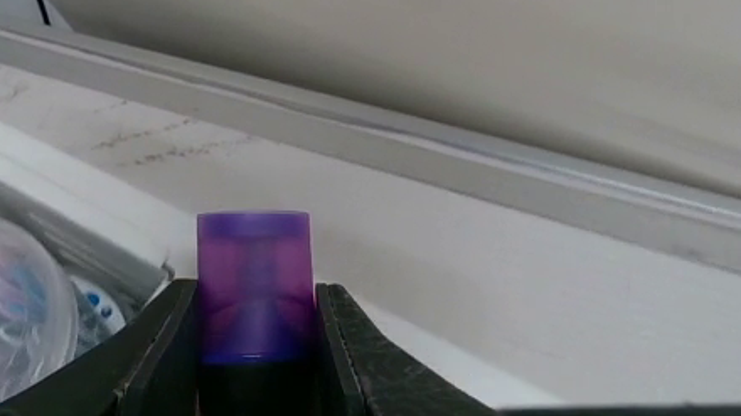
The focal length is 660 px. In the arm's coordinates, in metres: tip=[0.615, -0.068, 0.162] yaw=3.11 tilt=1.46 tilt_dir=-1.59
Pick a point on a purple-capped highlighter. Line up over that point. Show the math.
Purple-capped highlighter: pixel (255, 265)
Spot straight below the gripper: (258, 295)
Error right in the picture ≈ 0.001 m
Error up in the picture ≈ -0.003 m
Picture right, in the arm's axes = (cos(yaw), sin(yaw)) = (cos(3.11), sin(3.11)) = (-1.000, 0.032)
Picture up, in the arm's axes = (-sin(yaw), cos(yaw)) = (-0.032, -1.000)
Move = error right · picture right + error up · picture up = 0.001 · (-1.000, 0.032) + (-0.003) · (-0.032, -1.000) = (-0.001, 0.003) m
New position = tip + move = (0.615, -0.068) + (-0.001, 0.003) = (0.614, -0.065) m
Length of the move = √((-0.001)² + 0.003²) = 0.003 m
Lined up to begin with (within 0.02 m)? 0.003 < 0.02, so yes
